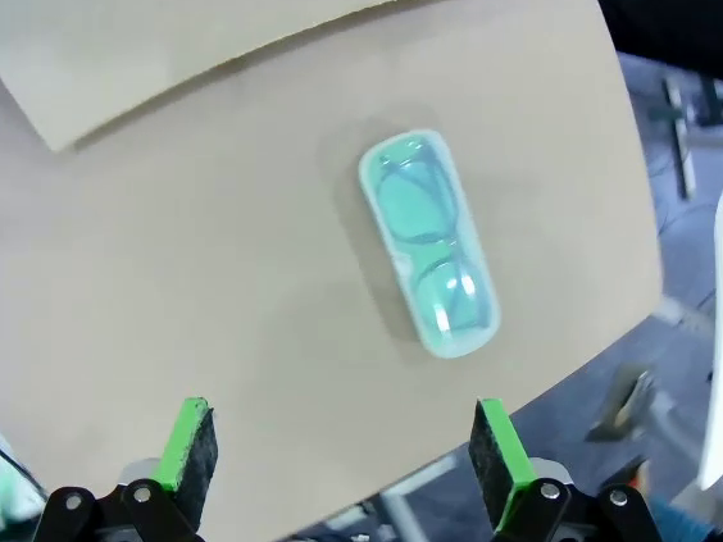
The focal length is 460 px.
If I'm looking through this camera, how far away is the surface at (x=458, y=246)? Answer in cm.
31.3 cm

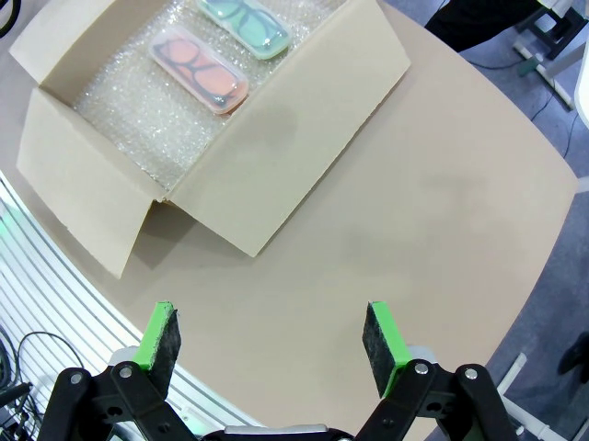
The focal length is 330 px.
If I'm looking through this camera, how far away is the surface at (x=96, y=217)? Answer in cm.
32.2 cm

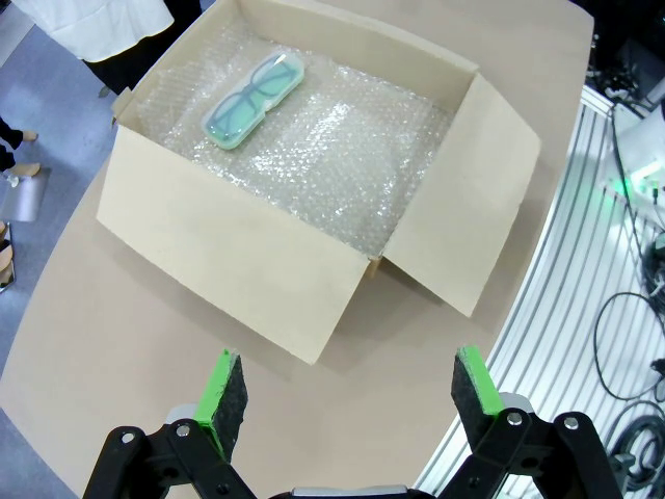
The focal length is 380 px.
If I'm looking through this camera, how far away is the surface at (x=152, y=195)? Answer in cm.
39.2 cm

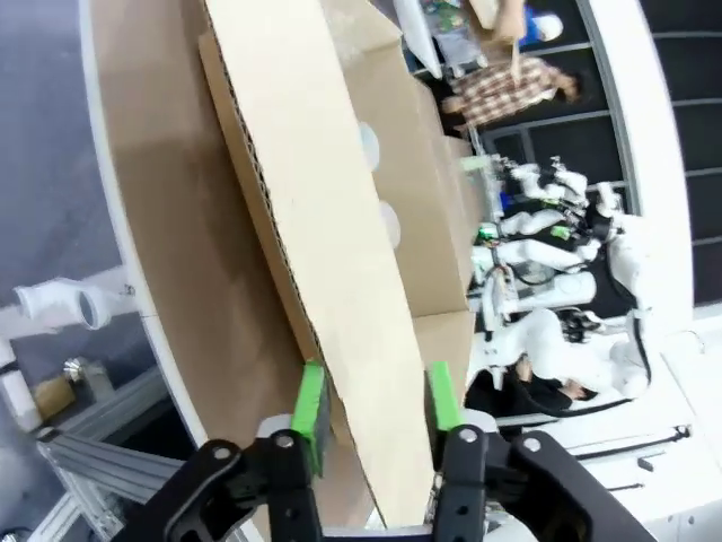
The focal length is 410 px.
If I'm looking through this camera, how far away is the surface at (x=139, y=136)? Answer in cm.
20.4 cm

